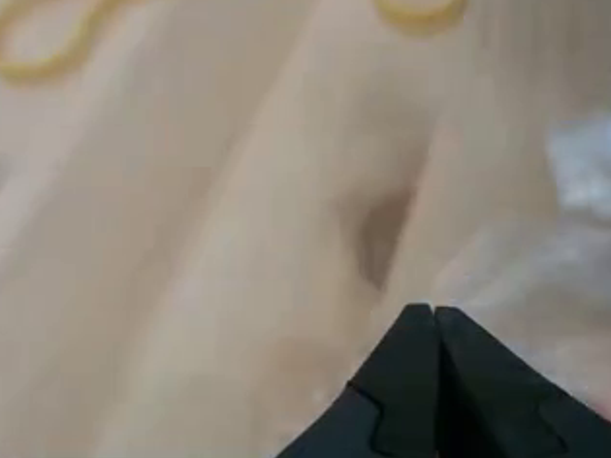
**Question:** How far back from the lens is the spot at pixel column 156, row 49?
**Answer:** Approx. 18cm

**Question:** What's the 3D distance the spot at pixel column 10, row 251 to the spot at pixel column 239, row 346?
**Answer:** Approx. 6cm

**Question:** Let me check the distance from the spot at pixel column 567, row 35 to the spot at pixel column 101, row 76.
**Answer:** Approx. 13cm

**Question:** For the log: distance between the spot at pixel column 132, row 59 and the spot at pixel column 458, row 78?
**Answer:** Approx. 9cm

